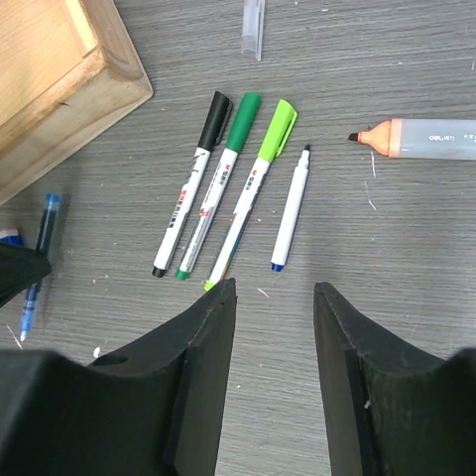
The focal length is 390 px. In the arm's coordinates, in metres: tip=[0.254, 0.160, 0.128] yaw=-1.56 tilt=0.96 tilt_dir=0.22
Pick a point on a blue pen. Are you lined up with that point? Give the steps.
Blue pen: at (52, 205)
Spot straight below the gripper: (326, 277)
Error right in the picture ~ -0.227 m
Error up in the picture ~ 0.058 m
Picture right, in the arm's axes = (cos(yaw), sin(yaw)) = (cos(-1.56), sin(-1.56)) = (0.011, -1.000)
Picture up, in the arm's axes = (-sin(yaw), cos(yaw)) = (1.000, 0.011)
Move = error right * picture right + error up * picture up = -0.227 * (0.011, -1.000) + 0.058 * (1.000, 0.011) = (0.056, 0.228) m
Goal = tip + move = (0.254, 0.160) + (0.056, 0.228) = (0.310, 0.388) m
Length of the move = sqrt(0.056**2 + 0.228**2) = 0.235 m
Lined up (within 0.02 m)? 0.235 >= 0.02, so no
